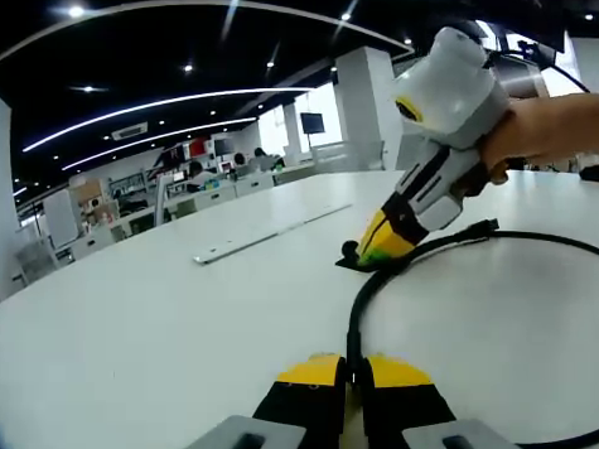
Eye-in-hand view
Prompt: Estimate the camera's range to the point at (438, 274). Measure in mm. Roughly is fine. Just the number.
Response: 191

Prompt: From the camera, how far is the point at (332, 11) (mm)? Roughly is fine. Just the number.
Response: 2567

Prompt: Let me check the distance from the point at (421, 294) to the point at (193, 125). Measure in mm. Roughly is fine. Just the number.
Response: 6801

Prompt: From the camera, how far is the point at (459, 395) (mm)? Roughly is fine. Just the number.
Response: 85

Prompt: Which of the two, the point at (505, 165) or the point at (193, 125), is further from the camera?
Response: point at (193, 125)

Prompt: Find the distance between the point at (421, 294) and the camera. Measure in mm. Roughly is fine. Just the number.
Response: 172

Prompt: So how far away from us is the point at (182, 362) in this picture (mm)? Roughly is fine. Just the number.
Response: 155

